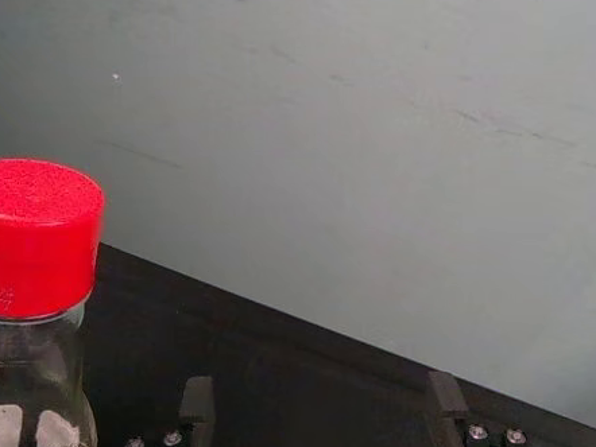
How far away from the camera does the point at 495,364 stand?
740 millimetres

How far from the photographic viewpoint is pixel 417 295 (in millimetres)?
714

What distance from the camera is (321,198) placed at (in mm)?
679

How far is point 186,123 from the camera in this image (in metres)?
0.67

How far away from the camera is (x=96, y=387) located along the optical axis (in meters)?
0.29

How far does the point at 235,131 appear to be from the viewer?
2.166 feet

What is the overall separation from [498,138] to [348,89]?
0.18m

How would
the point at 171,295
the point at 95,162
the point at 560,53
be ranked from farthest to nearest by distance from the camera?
the point at 95,162, the point at 560,53, the point at 171,295

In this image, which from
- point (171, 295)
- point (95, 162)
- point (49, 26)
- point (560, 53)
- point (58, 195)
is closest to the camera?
point (58, 195)

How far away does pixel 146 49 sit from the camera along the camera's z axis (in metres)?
0.64

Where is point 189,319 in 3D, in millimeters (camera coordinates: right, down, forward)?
(-72, 64, 354)

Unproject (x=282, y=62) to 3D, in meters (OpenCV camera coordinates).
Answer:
(-0.019, -0.190, 0.618)

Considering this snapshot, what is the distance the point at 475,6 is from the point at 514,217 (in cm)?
25.3

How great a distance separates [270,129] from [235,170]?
0.07 meters

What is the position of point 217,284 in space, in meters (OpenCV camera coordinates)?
(-0.114, 0.086, 0.754)

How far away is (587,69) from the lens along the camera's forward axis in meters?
0.57

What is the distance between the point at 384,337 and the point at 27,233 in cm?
69.2

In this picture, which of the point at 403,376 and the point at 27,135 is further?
the point at 27,135

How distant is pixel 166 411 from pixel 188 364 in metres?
0.04

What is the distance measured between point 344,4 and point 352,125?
0.455ft

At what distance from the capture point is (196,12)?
609mm

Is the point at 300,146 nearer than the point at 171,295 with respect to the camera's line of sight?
No

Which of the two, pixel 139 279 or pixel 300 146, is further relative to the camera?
pixel 300 146
